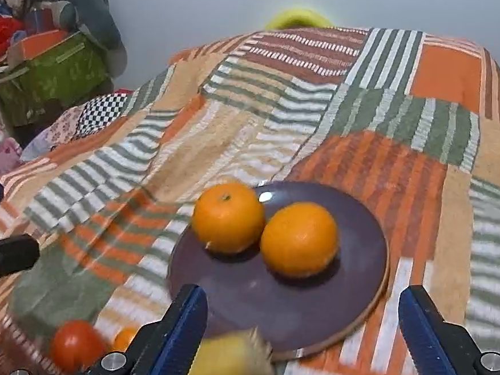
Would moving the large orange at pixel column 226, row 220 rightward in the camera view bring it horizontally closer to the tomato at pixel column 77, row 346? No
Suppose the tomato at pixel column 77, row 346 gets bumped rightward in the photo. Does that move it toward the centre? Yes
